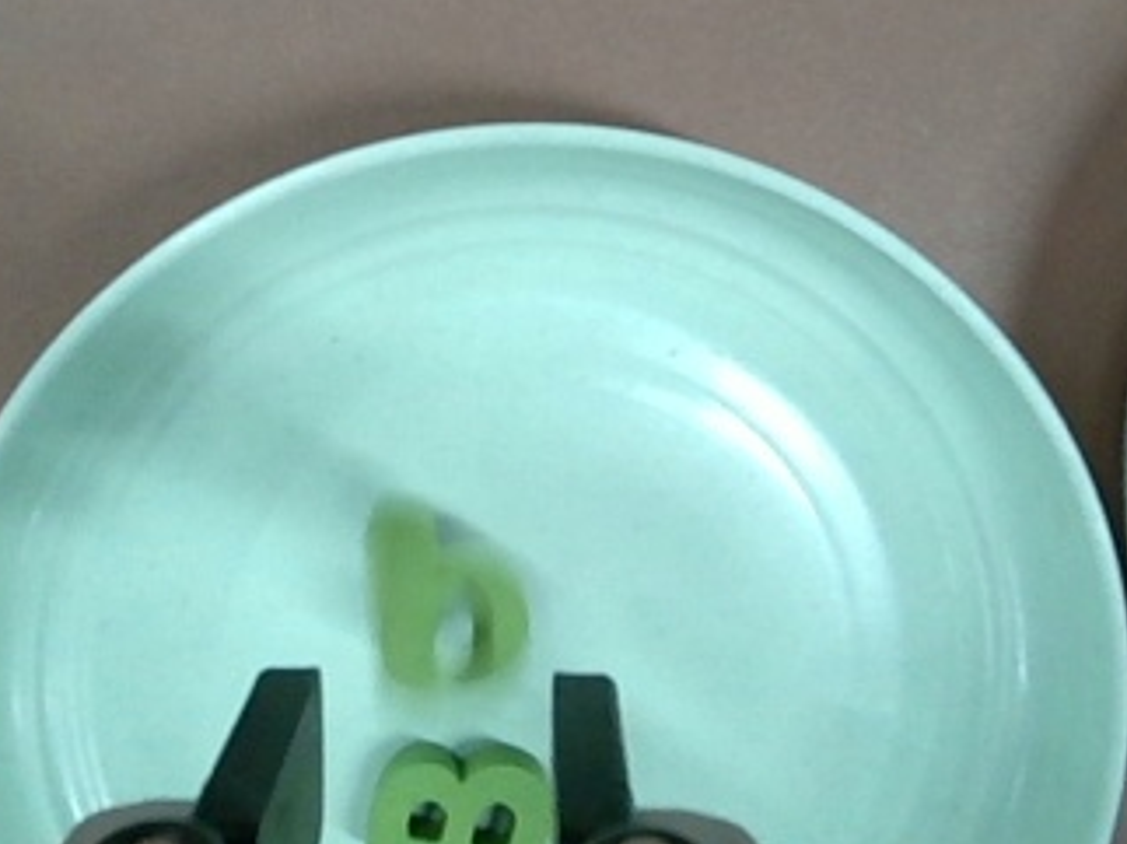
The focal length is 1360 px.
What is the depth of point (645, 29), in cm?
23.1
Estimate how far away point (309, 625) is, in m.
0.235
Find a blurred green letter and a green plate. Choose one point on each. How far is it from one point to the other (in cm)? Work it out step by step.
Blurred green letter: pixel (442, 597), depth ≈ 23.3 cm
Green plate: pixel (789, 302), depth ≈ 22.5 cm
Difference across the image ≈ 7.7 cm
Depth difference = 23.3 − 22.5 = 0.8 cm
Straight-line distance = √(difference across the image² + depth difference²) = √(7.7² + 0.8²) = 7.7 cm
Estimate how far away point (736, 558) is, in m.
0.239
